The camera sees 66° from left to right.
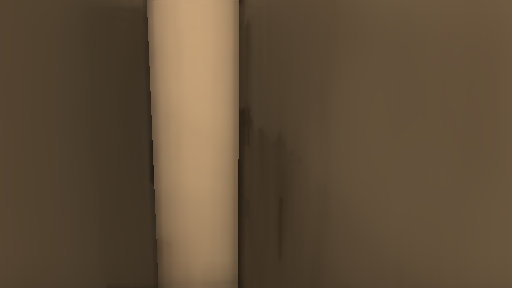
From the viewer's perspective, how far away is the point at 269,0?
0.863 ft

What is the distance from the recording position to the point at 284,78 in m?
0.22

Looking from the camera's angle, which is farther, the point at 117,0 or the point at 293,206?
the point at 117,0

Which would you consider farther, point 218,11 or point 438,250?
point 218,11

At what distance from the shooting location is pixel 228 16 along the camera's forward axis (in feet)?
1.46

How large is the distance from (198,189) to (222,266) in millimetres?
107

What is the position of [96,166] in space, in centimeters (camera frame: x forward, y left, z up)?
(20.3, 8.2, -1.2)

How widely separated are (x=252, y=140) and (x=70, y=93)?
8.13 inches

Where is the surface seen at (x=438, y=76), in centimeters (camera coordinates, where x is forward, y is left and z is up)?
(8.1, -3.7, 1.4)

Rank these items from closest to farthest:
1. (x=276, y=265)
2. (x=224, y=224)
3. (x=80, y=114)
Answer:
(x=80, y=114) < (x=276, y=265) < (x=224, y=224)

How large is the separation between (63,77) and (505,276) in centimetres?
15.4

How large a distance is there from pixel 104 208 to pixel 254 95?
0.538 feet

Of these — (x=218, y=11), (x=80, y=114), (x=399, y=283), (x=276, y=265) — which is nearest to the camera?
(x=399, y=283)

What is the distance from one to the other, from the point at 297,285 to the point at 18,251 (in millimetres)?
131

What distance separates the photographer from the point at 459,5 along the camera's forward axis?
74mm

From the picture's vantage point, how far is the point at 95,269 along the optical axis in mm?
198

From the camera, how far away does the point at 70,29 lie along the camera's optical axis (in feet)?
0.54

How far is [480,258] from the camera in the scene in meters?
0.07

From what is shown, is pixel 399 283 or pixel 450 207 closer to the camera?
pixel 450 207

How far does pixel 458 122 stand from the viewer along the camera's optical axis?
0.247 feet

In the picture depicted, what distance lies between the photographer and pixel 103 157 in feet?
0.72

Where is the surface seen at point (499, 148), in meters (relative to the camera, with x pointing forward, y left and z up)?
(0.065, -0.040, -0.001)

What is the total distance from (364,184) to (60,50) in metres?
0.12
